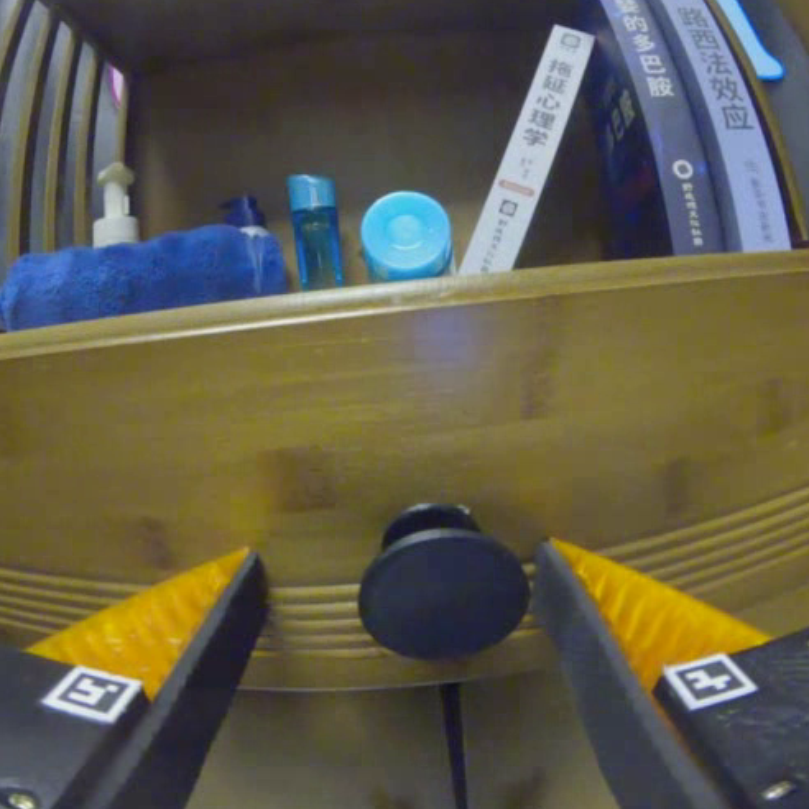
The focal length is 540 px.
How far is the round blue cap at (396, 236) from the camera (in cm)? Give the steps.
Real size ≈ 3.1 cm
Endpoints: (360, 239), (450, 232)
Size in the image = √((450 − 360)² + (239 − 232)²) = 90 px
Distance from the camera = focal length × real size ÷ size in the image = 540 × 3.1 ÷ 90 = 18.6 cm
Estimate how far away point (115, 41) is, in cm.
42.5
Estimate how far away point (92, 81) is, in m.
0.42
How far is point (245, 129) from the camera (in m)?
0.52
